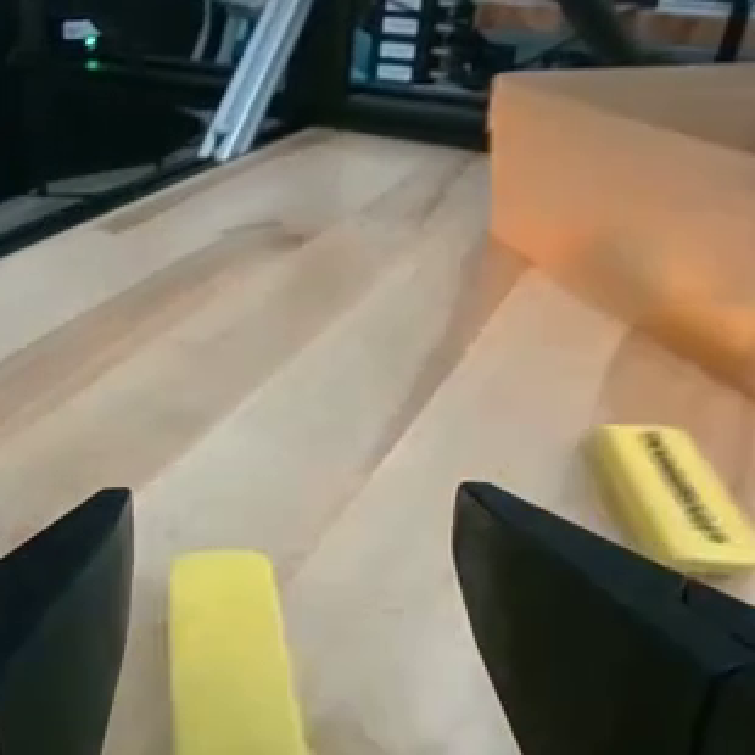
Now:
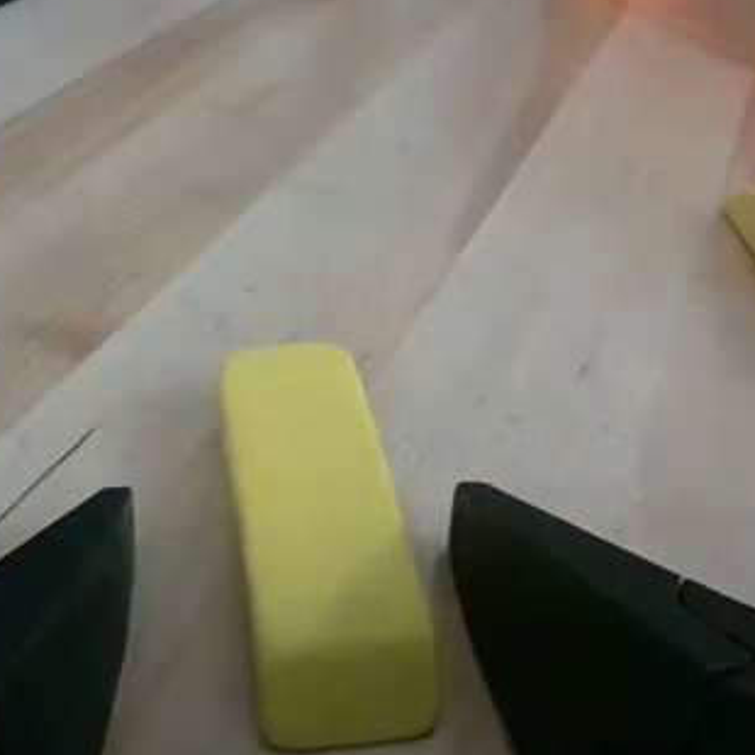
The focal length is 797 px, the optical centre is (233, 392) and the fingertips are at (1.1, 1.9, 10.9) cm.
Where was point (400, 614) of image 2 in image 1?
out of view
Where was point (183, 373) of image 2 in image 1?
[140, 572]
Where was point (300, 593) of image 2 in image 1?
[211, 743]
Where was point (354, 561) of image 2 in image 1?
[256, 721]
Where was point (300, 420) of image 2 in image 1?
[224, 611]
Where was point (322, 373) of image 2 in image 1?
[247, 571]
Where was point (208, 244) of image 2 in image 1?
[168, 465]
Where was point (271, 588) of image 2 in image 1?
[189, 736]
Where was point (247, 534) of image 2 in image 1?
[175, 694]
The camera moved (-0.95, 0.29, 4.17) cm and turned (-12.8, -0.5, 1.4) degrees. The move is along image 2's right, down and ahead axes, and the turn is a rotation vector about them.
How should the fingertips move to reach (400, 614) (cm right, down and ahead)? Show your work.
In image 1: out of view, so can't triangulate
Depth ~ 9.1 cm
Right of the camera = (x - centre x) * depth / focal length = (400 - 233) * 9.1 / 797 = 1.9 cm
Down from the camera = (y - centre y) * depth / focal length = (614 - 392) * 9.1 / 797 = 2.5 cm
Offset = (right, down, depth) - fingertips = (1.9, 2.5, 9.1) - (1.1, 1.9, 10.9) = (0.8, 0.6, -1.8) cm
Between the fingers? yes
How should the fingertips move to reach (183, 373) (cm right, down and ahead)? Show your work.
In image 1: (140, 572)
Lens distortion: small
Without the rotation = (140, 572) rotated by (12.8, 0.5, -1.4) degrees = (151, 393)
Disparity in x = 151 - 183 = -32 px
Pixels from centre = 151 - 233 = -82 px
Depth = (focal length * move right - pixels from centre * move ahead) / disparity = (797 * (-0.95) - (-82) * 4.17) / (-32) = (-757.15 - (-341.94)) / (-32) = -415.21 / (-32) = 13.0 cm
Right of the camera = (x - centre x) * depth / focal length = (183 - 233) * 13.0 / 797 = -0.8 cm
Down from the camera = (y - centre y) * depth / focal length = (373 - 392) * 13.0 / 797 = -0.3 cm
Offset = (right, down, depth) - fingertips = (-0.8, -0.3, 13.0) - (1.1, 1.9, 10.9) = (-1.9, -2.2, 2.1) cm
Between the fingers? no
